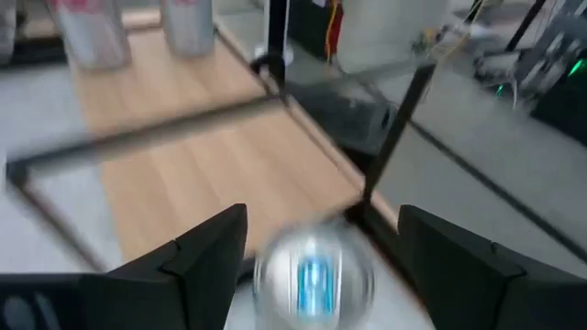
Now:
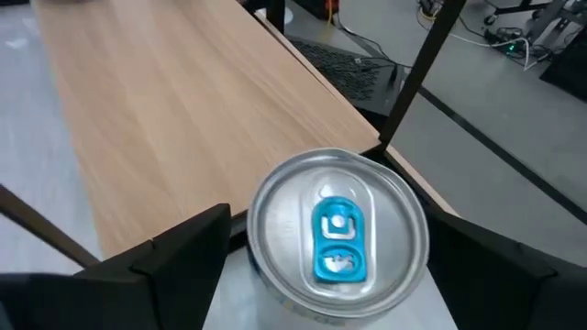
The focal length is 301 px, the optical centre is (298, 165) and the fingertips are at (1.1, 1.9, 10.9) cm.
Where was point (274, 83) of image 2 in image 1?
[273, 141]
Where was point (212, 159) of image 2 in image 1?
[219, 206]
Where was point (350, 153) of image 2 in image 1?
[332, 217]
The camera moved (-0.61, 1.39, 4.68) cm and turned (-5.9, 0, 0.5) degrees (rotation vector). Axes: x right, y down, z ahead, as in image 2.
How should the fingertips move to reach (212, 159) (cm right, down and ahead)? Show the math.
In image 1: (219, 206)
Lens distortion: small, but the parallax is too slight for a reliable depth
Depth by eye ≈ 21.0 cm
Right of the camera = (x - centre x) * depth / focal length = (212 - 298) * 21.0 / 301 = -6.0 cm
Down from the camera = (y - centre y) * depth / focal length = (159 - 165) * 21.0 / 301 = -0.4 cm
Offset = (right, down, depth) - fingertips = (-6.0, -0.4, 21.0) - (1.1, 1.9, 10.9) = (-7.1, -2.3, 10.1) cm
Between the fingers? no
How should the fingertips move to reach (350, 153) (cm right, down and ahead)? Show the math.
In image 1: (332, 217)
Lens distortion: small
Corrected for the turn = (332, 217) rotated by (5.9, 0, -0.5) degrees = (332, 185)
Disparity in y = 185 - 153 = 32 px
Pixels from centre = 185 - 165 = 20 px
Depth = (focal length * move down - pixels from centre * move ahead) / disparity = (301 * 1.39 - 20 * 4.68) / 32 = (418.39 - 93.6) / 32 = 324.79 / 32 = 10.1 cm
Right of the camera = (x - centre x) * depth / focal length = (350 - 298) * 10.1 / 301 = 1.7 cm
Down from the camera = (y - centre y) * depth / focal length = (153 - 165) * 10.1 / 301 = -0.4 cm
Offset = (right, down, depth) - fingertips = (1.7, -0.4, 10.1) - (1.1, 1.9, 10.9) = (0.6, -2.3, -0.8) cm
Between the fingers? no
